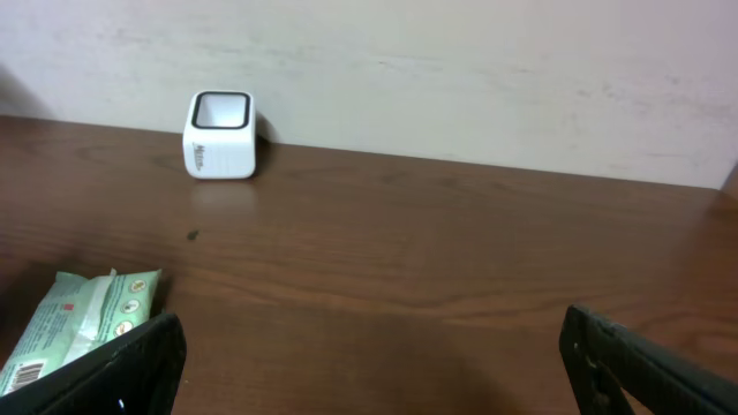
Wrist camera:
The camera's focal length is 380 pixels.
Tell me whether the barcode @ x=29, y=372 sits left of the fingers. yes
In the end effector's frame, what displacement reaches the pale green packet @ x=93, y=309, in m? 0.195 metres to the left, 0.106 metres down, 0.137 metres forward
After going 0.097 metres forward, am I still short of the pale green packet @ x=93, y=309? yes
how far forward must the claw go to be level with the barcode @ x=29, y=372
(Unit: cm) 9.4 centimetres
